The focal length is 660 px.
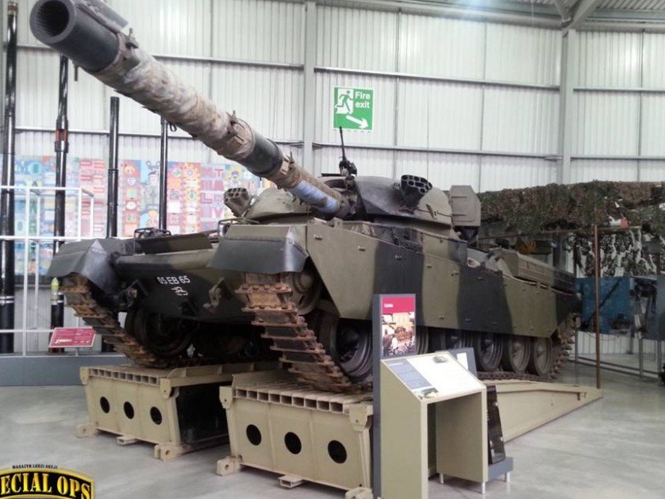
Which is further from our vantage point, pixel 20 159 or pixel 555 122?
pixel 555 122

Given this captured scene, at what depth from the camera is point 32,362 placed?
441 inches

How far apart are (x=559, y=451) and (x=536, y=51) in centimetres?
1236

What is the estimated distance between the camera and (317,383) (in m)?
6.26

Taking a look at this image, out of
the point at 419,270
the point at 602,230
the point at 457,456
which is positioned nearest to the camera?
the point at 457,456

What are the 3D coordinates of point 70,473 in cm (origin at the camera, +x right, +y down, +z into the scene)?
(-210, 179, 527)

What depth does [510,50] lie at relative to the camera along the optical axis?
55.0 ft

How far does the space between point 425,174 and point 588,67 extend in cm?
511

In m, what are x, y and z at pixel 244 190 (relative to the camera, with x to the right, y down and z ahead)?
(-1.13, -0.76, 8.43)

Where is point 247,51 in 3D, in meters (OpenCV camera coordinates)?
(-1.96, -4.60, 15.22)

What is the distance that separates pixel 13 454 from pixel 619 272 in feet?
45.2

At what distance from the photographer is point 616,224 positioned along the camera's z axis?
44.4 ft

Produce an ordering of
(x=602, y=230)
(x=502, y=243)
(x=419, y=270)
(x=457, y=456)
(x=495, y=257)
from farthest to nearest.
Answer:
(x=502, y=243) → (x=602, y=230) → (x=495, y=257) → (x=419, y=270) → (x=457, y=456)

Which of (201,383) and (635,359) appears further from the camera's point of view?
(635,359)

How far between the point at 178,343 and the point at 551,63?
41.6 ft

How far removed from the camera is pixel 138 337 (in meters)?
8.35

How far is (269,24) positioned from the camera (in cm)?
1531

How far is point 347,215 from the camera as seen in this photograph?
750cm

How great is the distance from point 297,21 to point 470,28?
14.4 feet

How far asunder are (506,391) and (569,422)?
1853mm

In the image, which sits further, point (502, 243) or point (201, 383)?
point (502, 243)

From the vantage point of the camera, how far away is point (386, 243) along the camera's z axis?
21.0 feet

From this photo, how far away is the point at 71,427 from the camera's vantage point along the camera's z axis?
26.9ft
